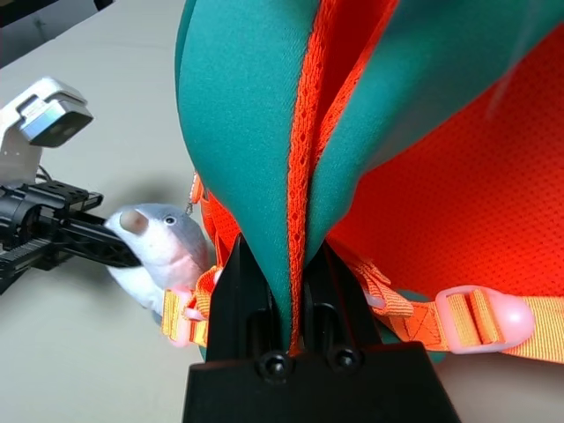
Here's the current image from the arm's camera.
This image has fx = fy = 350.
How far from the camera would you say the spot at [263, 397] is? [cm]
6.1 cm
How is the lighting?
Bright and fairly even
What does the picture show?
A black gripper pinches a teal and red-orange fabric item with orange straps, while another robot gripper is beside a grey and white plush toy attached to it.
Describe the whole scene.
A black gripper in the foreground holds a teal and red-orange mesh fabric item, which has orange straps and pink buckles. To the left, a second black gripper with a white camera-like unit reaches a small grey and white plush toy. Everything is over a plain, light grey surface.
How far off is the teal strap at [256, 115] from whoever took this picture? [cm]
7.8 cm
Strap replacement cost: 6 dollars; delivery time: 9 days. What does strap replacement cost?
Strap replacement costs 6 dollars.
